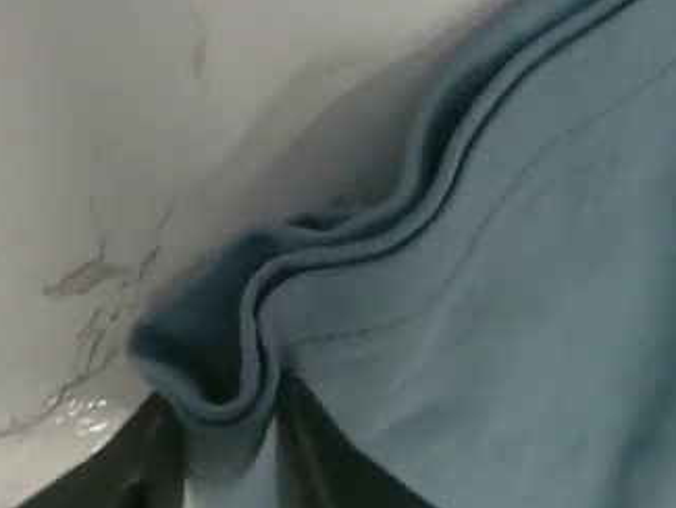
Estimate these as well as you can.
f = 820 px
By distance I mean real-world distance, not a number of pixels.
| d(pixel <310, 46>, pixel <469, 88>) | 30 millimetres |
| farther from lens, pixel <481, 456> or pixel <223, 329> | pixel <481, 456> |
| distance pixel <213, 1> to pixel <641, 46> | 84 millimetres |
